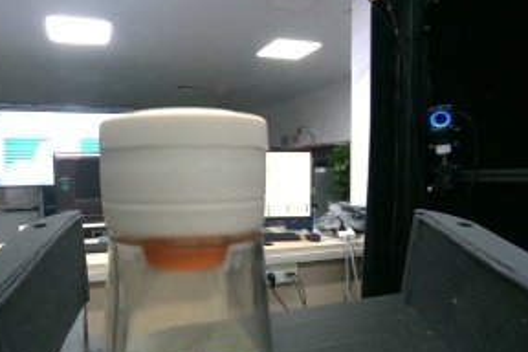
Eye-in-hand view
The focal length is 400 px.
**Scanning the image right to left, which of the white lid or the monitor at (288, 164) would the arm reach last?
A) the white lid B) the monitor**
A

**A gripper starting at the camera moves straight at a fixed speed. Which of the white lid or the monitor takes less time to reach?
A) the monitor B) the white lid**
B

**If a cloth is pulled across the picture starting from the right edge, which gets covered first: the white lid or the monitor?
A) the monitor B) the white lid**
A

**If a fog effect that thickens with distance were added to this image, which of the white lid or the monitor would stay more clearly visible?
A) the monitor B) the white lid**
B

